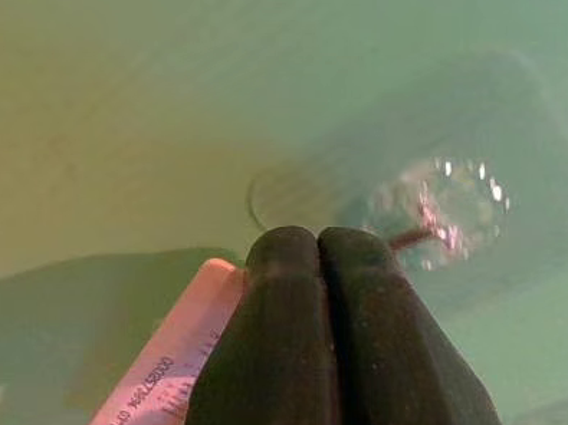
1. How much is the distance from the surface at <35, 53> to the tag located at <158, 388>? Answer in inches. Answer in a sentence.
They're about 3.2in apart.
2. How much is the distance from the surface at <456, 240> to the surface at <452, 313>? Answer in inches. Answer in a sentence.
They're about 0.9in apart.
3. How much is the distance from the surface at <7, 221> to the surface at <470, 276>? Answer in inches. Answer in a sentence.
They're about 3.8in apart.
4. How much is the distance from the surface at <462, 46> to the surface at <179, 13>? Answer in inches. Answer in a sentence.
They're about 1.8in apart.
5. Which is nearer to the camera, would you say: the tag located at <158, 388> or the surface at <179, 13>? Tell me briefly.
The surface at <179, 13>, it seems.
